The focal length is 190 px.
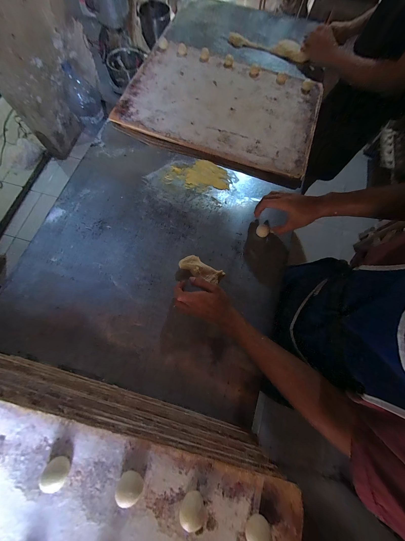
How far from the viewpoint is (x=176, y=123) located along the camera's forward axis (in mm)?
598

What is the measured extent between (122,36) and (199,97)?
1628 millimetres

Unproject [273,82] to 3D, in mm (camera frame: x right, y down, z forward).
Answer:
(243, -644, 665)

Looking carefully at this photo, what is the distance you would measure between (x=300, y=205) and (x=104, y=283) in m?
0.482

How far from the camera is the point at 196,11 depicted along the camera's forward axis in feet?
2.624

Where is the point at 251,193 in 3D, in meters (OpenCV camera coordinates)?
(0.142, -0.222, 0.558)

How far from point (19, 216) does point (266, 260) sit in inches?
77.23

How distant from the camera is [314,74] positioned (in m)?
0.732

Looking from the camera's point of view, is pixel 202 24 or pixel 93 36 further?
pixel 93 36

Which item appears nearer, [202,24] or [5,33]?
[202,24]

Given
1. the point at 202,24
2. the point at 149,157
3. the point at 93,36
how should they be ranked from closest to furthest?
1. the point at 149,157
2. the point at 202,24
3. the point at 93,36

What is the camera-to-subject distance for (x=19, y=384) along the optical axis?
12.93 inches

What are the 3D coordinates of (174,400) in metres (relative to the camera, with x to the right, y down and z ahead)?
(-0.059, 0.272, 0.407)

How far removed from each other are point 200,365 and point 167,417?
0.110m

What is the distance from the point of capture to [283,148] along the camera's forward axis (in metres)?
0.591

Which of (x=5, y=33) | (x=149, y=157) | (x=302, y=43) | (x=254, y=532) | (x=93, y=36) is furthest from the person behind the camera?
(x=93, y=36)

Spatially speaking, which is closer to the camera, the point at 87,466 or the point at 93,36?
the point at 87,466

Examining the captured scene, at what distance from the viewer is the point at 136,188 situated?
0.543 meters

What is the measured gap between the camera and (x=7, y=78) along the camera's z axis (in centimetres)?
126.5

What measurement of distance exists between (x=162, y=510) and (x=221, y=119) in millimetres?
878

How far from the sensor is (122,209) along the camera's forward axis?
0.521 m

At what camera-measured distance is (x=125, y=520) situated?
0.254m

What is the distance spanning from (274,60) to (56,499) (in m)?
1.279
